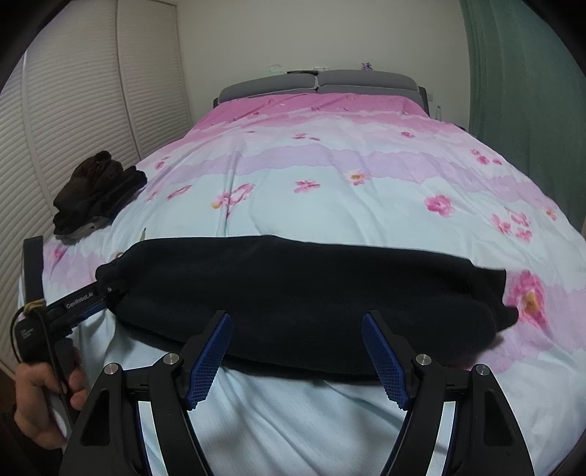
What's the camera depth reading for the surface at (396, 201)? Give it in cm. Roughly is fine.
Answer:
Approximately 37cm
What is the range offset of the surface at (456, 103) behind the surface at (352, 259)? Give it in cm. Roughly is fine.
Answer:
Approximately 124cm
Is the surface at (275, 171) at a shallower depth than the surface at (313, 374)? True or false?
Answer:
False
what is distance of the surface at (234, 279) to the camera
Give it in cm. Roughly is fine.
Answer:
Approximately 23cm
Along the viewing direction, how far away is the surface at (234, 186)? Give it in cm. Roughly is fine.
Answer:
Approximately 46cm
